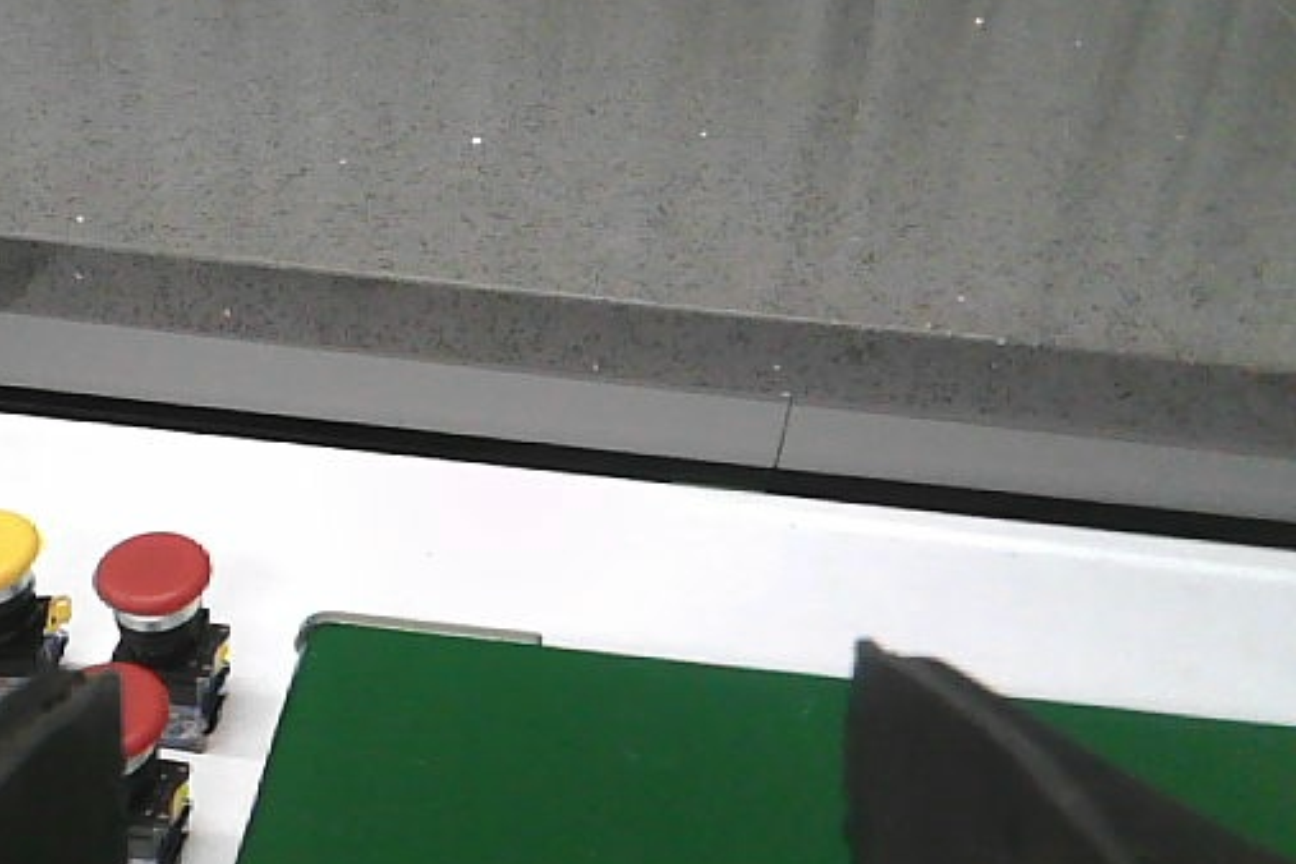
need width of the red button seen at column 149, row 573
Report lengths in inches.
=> 1.5in
